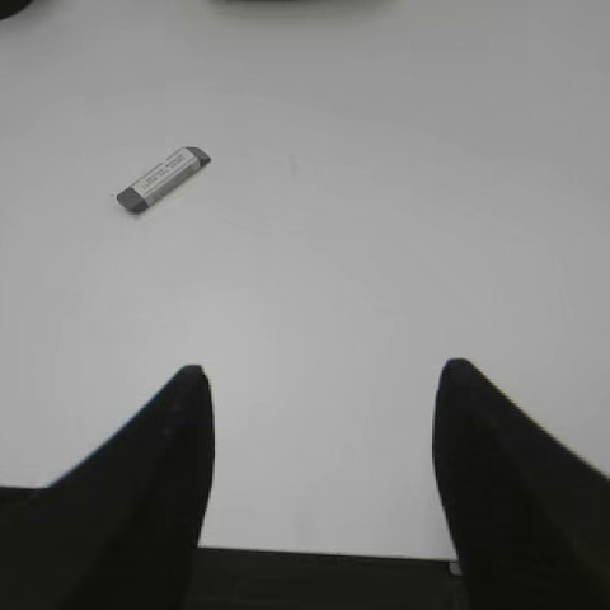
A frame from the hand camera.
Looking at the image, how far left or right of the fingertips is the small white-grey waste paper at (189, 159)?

Looks like 8.2 centimeters left.

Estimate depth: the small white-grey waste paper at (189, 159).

Around 40.3 centimeters.

